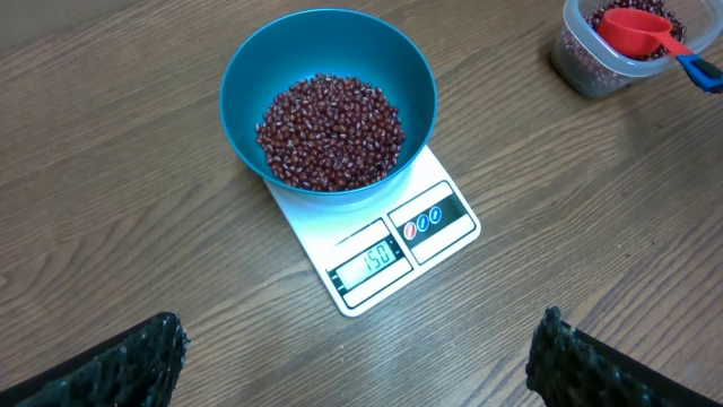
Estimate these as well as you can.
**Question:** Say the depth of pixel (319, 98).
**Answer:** 33.7 centimeters.

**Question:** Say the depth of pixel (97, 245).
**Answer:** 33.8 centimeters.

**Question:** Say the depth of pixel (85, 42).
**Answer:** 41.3 centimeters.

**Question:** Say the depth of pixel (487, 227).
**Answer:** 36.1 centimeters.

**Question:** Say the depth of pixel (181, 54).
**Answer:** 41.3 centimeters.

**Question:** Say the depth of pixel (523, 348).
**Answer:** 32.6 centimeters.

